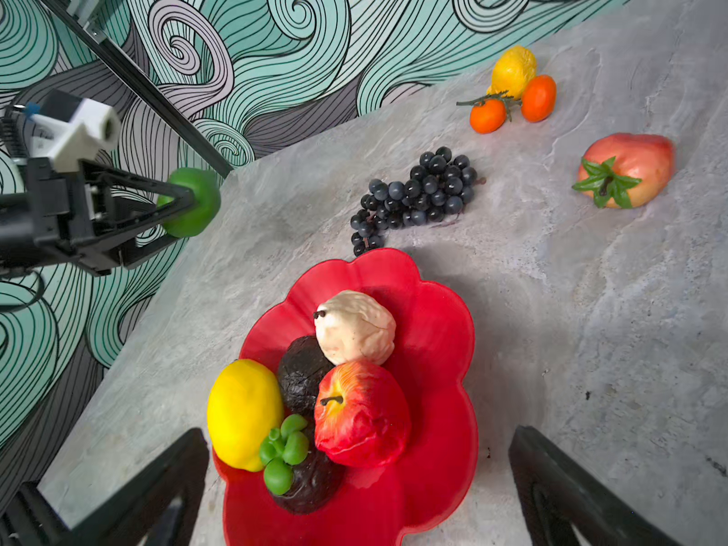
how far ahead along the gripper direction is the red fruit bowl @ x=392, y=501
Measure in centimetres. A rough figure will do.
About 6 centimetres.

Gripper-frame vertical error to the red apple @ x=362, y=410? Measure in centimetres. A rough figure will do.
Down: 8 centimetres.

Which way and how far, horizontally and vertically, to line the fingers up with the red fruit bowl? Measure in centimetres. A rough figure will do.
Right: 3 centimetres, then down: 14 centimetres.

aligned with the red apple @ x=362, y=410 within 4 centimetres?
No.

